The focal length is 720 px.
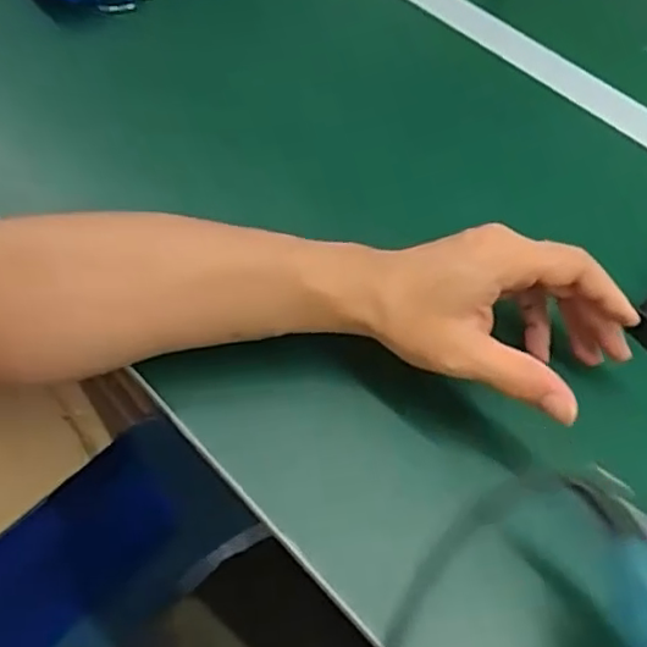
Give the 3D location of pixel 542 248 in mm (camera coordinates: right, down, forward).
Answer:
(115, -39, 367)

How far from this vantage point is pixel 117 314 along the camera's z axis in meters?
0.40

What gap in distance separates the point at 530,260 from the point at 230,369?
0.19 metres

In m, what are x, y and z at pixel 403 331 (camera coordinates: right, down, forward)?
(0.042, 0.004, 0.378)

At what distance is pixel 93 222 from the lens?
0.41m

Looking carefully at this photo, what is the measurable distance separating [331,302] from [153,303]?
97 mm

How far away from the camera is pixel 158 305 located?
1.317 ft

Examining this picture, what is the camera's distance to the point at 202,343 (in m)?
0.42

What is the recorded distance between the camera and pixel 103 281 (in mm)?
397

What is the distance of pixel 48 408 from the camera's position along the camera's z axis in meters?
0.53

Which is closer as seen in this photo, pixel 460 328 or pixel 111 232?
pixel 460 328

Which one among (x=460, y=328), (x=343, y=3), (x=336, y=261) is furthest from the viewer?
(x=343, y=3)

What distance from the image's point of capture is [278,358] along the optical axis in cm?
43.0

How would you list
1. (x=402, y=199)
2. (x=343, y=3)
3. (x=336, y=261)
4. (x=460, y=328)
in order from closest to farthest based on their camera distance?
(x=460, y=328)
(x=336, y=261)
(x=343, y=3)
(x=402, y=199)

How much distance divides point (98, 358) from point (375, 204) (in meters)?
0.40

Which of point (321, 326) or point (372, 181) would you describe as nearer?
point (321, 326)

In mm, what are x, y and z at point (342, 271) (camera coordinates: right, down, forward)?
(11, -29, 397)

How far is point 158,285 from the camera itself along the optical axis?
398mm

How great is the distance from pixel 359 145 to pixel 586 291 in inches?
15.47

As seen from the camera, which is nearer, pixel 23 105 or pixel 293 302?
pixel 293 302

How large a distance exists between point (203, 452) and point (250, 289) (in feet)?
0.33

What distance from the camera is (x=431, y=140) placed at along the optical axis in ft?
2.25

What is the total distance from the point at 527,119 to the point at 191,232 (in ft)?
1.12
